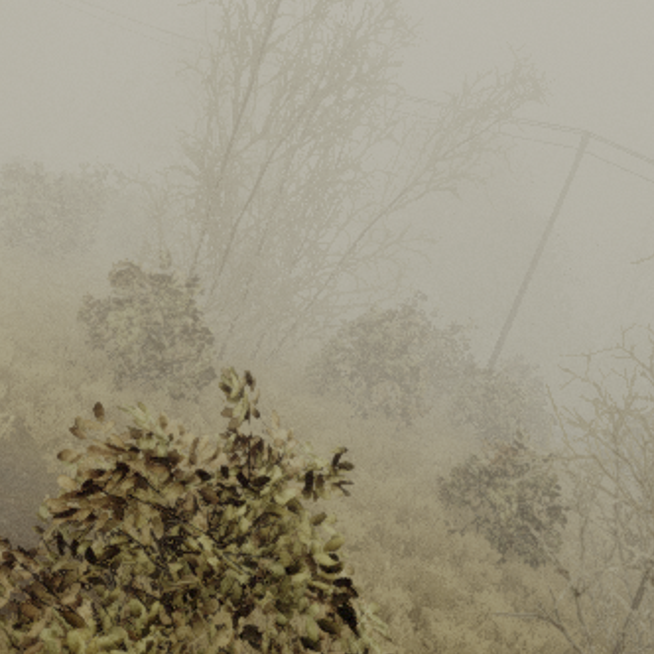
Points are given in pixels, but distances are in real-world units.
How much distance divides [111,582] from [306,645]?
1942 millimetres

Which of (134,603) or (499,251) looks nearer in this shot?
(134,603)

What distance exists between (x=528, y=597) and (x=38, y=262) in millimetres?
14804

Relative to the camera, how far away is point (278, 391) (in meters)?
15.4

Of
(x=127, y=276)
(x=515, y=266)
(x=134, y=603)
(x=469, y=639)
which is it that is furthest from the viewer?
(x=515, y=266)

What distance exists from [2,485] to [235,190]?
27.2 feet

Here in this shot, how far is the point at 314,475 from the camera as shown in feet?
13.9

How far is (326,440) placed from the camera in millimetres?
13471

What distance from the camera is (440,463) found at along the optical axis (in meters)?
16.6

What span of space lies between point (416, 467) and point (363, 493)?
4.44 meters

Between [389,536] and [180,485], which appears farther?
[389,536]

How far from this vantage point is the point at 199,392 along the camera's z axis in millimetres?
13133

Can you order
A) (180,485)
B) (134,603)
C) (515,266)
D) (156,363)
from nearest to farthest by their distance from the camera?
1. (134,603)
2. (180,485)
3. (156,363)
4. (515,266)

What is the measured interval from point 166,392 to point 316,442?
2.90 metres

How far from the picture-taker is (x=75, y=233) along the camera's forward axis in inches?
842

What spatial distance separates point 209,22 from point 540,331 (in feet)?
111

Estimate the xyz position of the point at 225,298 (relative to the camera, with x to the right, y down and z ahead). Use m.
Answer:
(-2.28, -0.71, 14.31)

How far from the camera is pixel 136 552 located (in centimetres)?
394

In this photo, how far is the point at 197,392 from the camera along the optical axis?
1209 cm

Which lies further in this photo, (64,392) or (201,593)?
(64,392)
